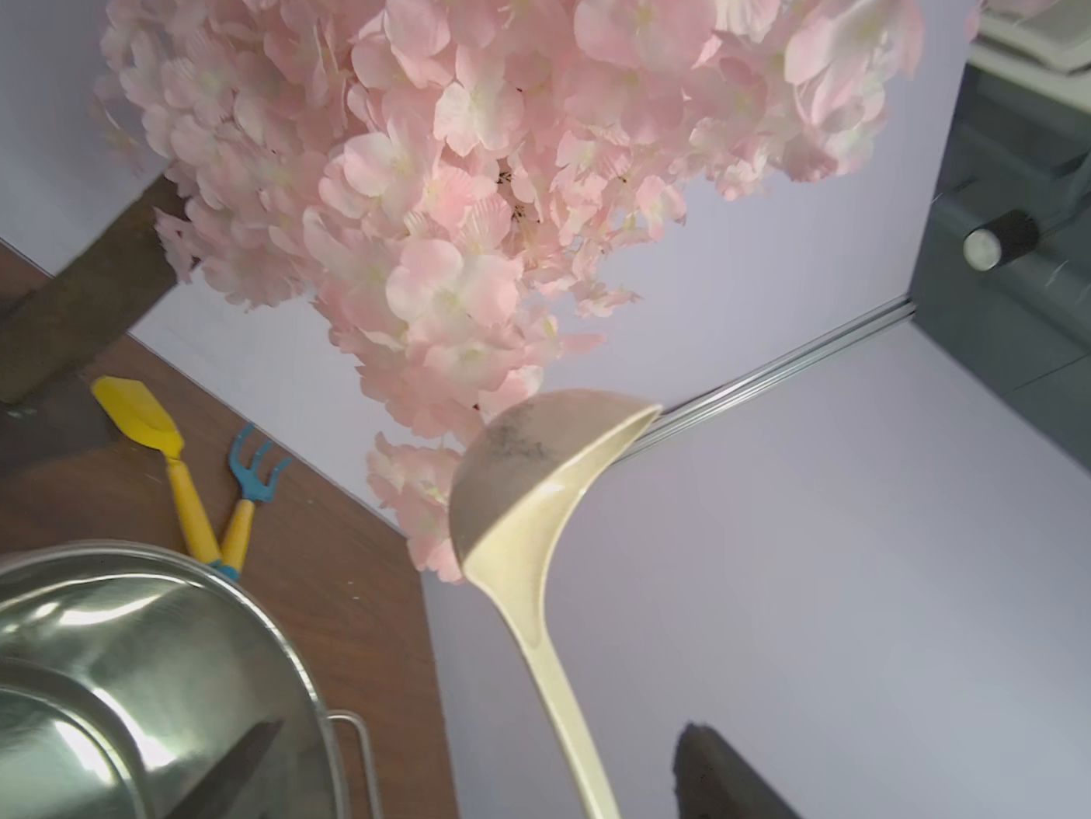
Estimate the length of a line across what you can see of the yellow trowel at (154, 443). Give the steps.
Real size ≈ 20.0 cm
Edge pixels: (114, 377), (219, 550)
Apparent size = √((219 - 114)² + (550 - 377)²) = 202 px
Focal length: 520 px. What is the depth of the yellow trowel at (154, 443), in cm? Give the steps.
Depth = focal length × real size / apparent size = 520 × 20.0 / 202 = 51.5 cm
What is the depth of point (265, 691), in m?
0.351
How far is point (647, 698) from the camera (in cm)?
74.9
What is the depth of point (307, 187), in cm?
22.6
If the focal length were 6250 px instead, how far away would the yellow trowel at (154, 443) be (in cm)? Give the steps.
Depth = focal length × real size / apparent size = 6250 × 20.0 / 202 = 618.8 cm
